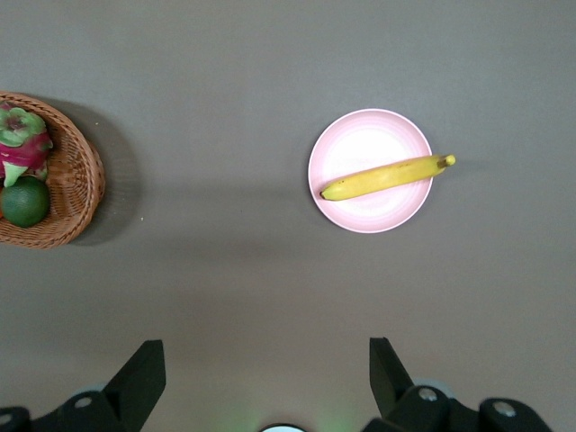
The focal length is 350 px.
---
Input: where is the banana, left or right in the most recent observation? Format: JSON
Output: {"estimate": "right"}
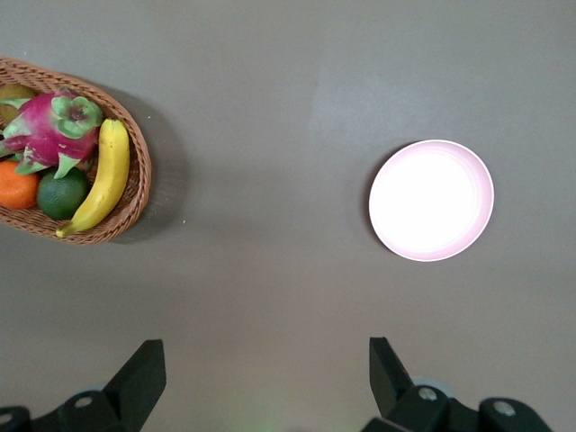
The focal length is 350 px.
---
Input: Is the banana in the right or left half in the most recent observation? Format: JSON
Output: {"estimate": "left"}
